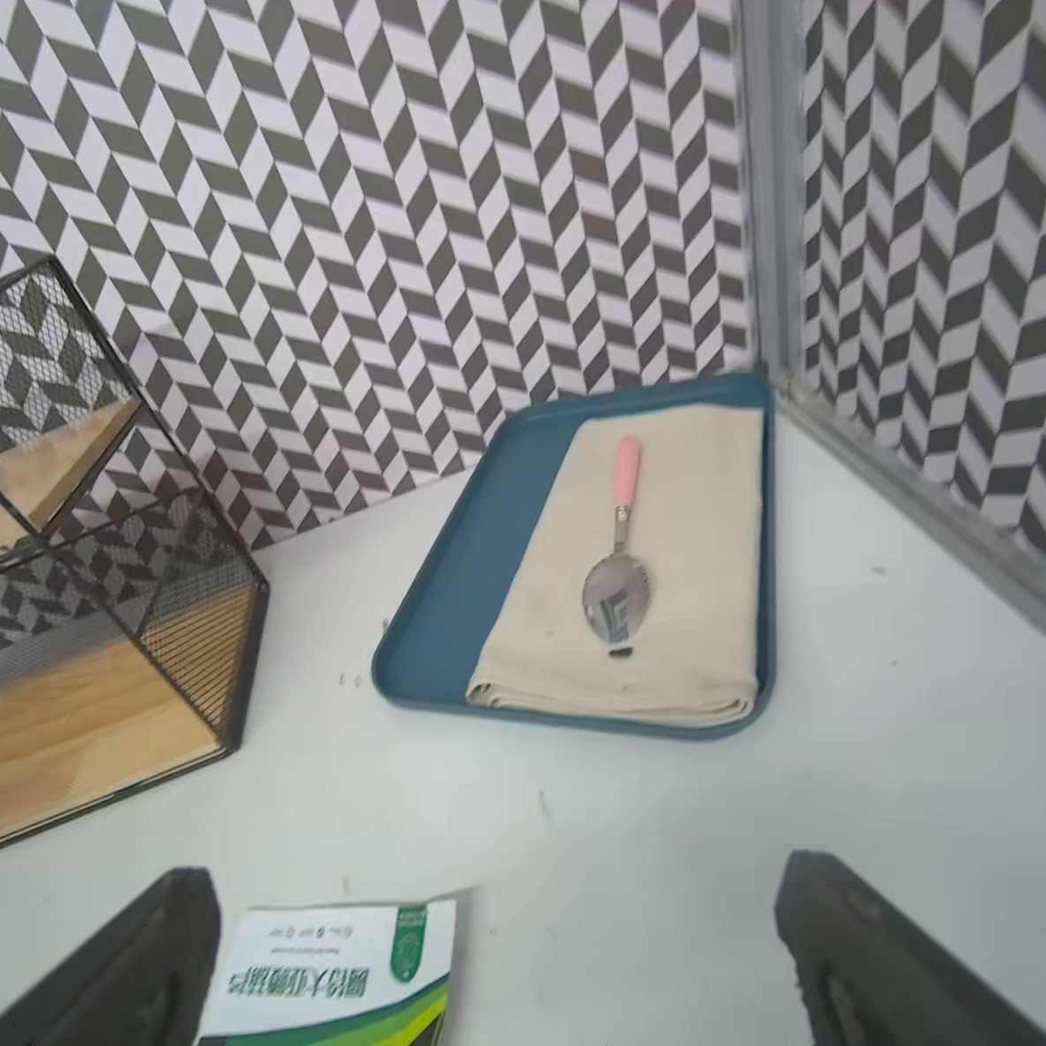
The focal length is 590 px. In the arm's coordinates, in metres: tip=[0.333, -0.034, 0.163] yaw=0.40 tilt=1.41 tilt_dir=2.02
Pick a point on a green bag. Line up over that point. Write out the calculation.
Green bag: pixel (339, 970)
Spot straight below the gripper: below the image
Error right in the image ≈ -0.096 m
Error up in the image ≈ 0.049 m
Image right, in the arm's axes = (cos(yaw), sin(yaw)) = (cos(0.40), sin(0.40)) = (0.921, 0.389)
Image up, in the arm's axes = (-sin(yaw), cos(yaw)) = (-0.389, 0.921)
Move = error right * image right + error up * image up = -0.096 * (0.921, 0.389) + 0.049 * (-0.389, 0.921) = (-0.107, 0.008) m
New position = tip + move = (0.333, -0.034) + (-0.107, 0.008) = (0.226, -0.026) m
Length of the move = sqrt((-0.107)^2 + 0.008^2) = 0.107 m
Lined up already (within 0.02 m)? 0.107 >= 0.02, so no
